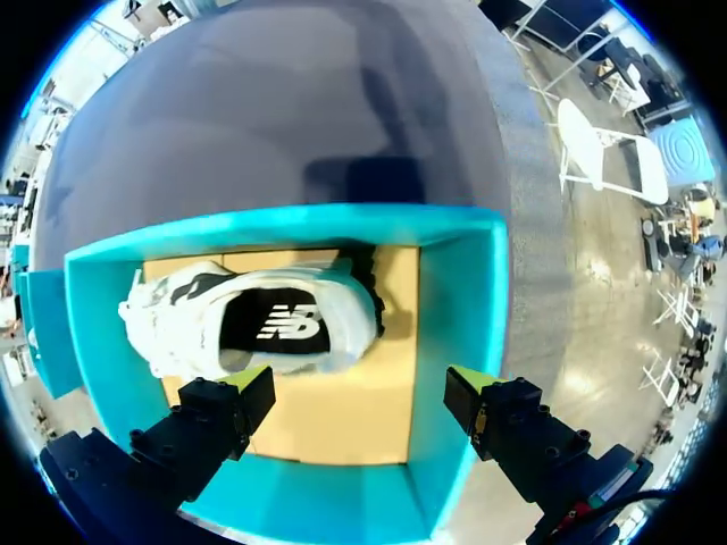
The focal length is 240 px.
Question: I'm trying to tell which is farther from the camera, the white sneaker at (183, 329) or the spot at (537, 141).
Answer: That would be the spot at (537, 141).

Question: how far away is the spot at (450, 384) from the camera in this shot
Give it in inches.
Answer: 4.0 inches or so.

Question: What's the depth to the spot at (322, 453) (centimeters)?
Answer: Estimated at 24.8 centimeters.

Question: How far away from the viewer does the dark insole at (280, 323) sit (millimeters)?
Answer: Roughly 192 millimeters.

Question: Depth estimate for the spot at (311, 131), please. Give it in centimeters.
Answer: 22.9 centimeters from the camera.

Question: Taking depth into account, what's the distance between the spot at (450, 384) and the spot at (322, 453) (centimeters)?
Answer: Around 24.8 centimeters.

